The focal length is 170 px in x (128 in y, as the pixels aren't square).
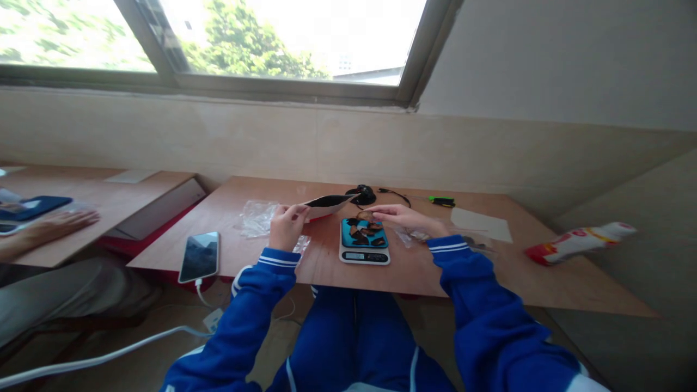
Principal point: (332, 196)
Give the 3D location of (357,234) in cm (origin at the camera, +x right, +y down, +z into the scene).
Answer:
(7.1, 14.5, 50.0)

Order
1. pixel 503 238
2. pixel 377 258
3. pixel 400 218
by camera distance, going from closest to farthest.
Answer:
1. pixel 400 218
2. pixel 377 258
3. pixel 503 238

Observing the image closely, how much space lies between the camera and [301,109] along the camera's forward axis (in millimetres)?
548

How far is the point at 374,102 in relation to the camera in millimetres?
525

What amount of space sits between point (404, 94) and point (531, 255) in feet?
2.27

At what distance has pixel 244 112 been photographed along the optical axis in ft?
1.87

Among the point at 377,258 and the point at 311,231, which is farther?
the point at 311,231

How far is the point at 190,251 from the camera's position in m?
0.46

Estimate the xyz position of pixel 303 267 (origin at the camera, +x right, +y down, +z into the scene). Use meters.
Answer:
(-0.073, 0.238, 0.442)

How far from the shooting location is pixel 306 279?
41.8 cm

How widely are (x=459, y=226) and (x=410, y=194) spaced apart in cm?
23.4

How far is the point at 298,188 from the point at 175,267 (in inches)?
18.82

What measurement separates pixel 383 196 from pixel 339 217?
0.799ft

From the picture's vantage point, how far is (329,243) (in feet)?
1.65

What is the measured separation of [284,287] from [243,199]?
1.535ft

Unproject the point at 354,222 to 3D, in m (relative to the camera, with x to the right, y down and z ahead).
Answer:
(0.067, 0.104, 0.539)

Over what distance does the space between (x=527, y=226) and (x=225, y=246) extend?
3.168 feet

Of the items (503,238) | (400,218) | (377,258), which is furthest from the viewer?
(503,238)

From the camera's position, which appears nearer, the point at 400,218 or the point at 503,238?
the point at 400,218

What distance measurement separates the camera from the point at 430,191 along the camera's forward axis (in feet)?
2.48

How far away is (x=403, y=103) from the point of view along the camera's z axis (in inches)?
20.35

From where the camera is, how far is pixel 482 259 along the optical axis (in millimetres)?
275

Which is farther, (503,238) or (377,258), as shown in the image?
(503,238)
